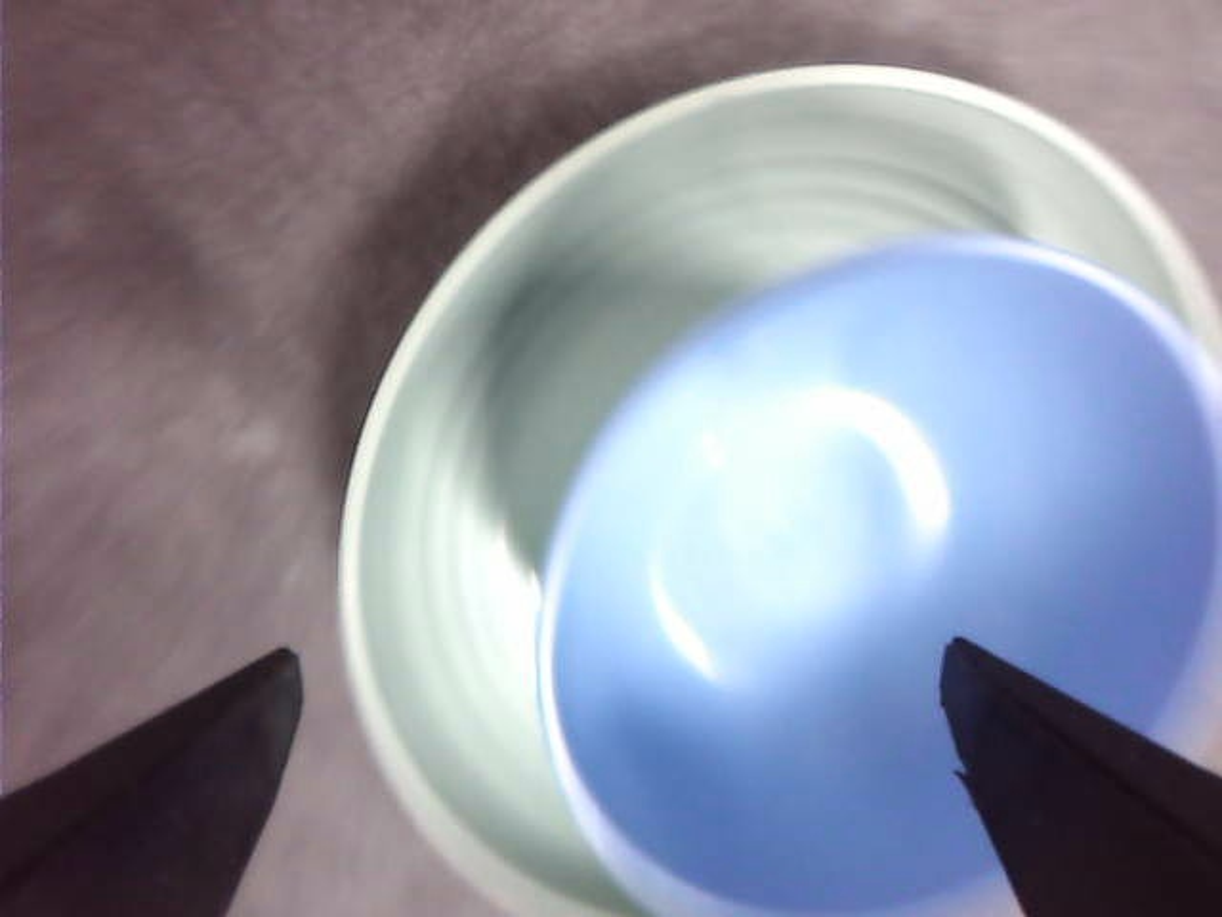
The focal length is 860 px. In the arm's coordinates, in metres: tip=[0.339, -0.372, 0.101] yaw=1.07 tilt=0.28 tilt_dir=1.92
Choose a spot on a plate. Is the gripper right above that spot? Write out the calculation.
Plate: at (478, 497)
Spot straight below the gripper: (588, 580)
Error right in the picture ≈ -0.020 m
Error up in the picture ≈ 0.013 m
Picture right, in the arm's axes = (cos(yaw), sin(yaw)) = (cos(1.07), sin(1.07)) = (0.480, 0.877)
Picture up, in the arm's axes = (-sin(yaw), cos(yaw)) = (-0.877, 0.480)
Move = error right × picture right + error up × picture up = -0.020 × (0.480, 0.877) + 0.013 × (-0.877, 0.480) = (-0.021, -0.011) m
New position = tip + move = (0.339, -0.372) + (-0.021, -0.011) = (0.318, -0.383) m
Length of the move = √((-0.021)² + (-0.011)²) = 0.024 m
Lined up (within 0.02 m)? 0.024 ≥ 0.02, so no
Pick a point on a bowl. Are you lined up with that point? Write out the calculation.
Bowl: at (860, 612)
Spot straight below the gripper: (588, 580)
Error right in the picture ≈ 0.070 m
Error up in the picture ≈ -0.020 m
Picture right, in the arm's axes = (cos(yaw), sin(yaw)) = (cos(1.07), sin(1.07)) = (0.480, 0.877)
Picture up, in the arm's axes = (-sin(yaw), cos(yaw)) = (-0.877, 0.480)
Move = error right × picture right + error up × picture up = 0.070 × (0.480, 0.877) + (-0.020) × (-0.877, 0.480) = (0.051, 0.052) m
New position = tip + move = (0.339, -0.372) + (0.051, 0.052) = (0.390, -0.320) m
Length of the move = √(0.051² + 0.052²) = 0.073 m
Lined up (within 0.02 m)? 0.073 ≥ 0.02, so no
